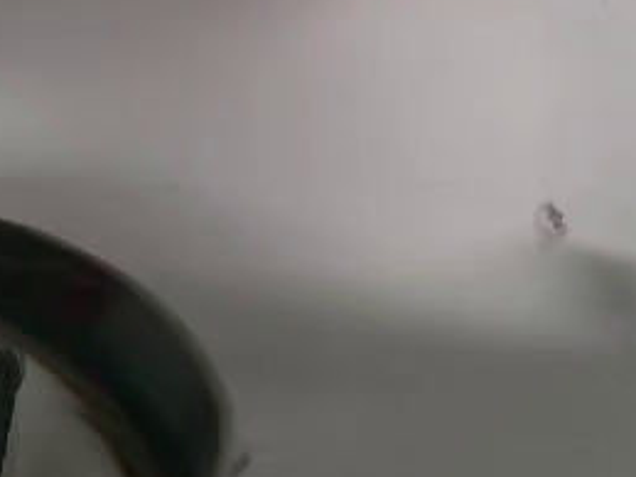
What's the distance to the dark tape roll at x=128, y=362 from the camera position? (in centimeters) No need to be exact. 9 cm
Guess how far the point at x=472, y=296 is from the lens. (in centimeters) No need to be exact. 11 cm
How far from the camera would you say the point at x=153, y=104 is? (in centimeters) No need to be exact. 11 cm
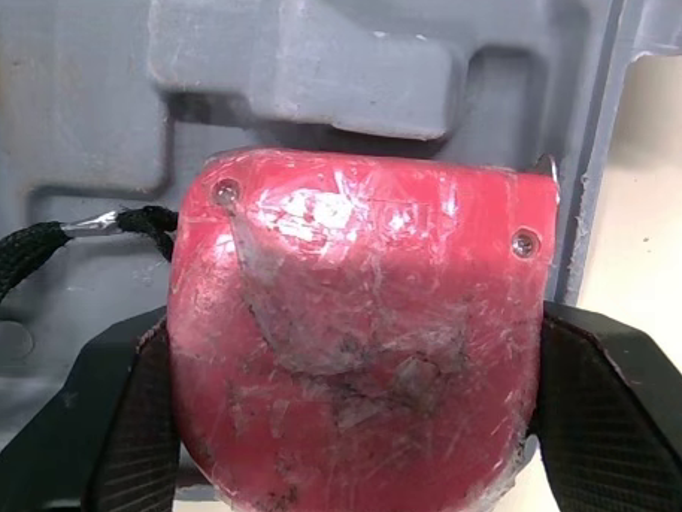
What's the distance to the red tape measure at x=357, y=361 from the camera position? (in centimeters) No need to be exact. 8 cm
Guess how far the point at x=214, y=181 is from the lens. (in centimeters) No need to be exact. 9 cm
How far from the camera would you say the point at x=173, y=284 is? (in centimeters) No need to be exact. 9 cm
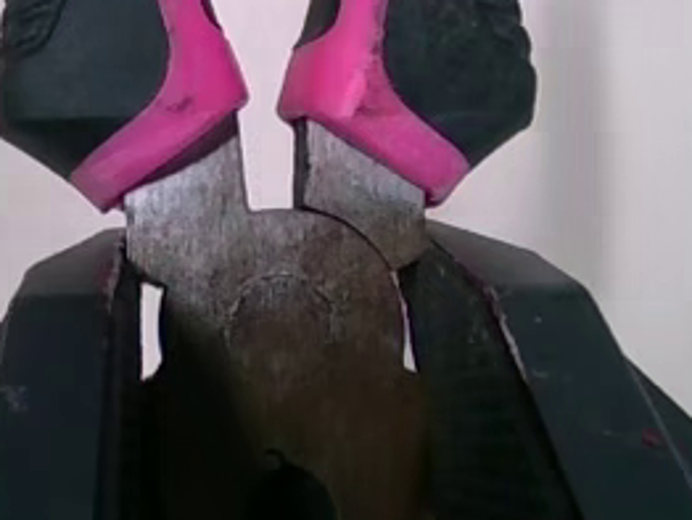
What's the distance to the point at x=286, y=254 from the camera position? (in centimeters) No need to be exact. 9 cm
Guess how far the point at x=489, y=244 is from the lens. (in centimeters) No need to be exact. 9 cm
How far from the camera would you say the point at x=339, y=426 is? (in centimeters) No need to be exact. 9 cm
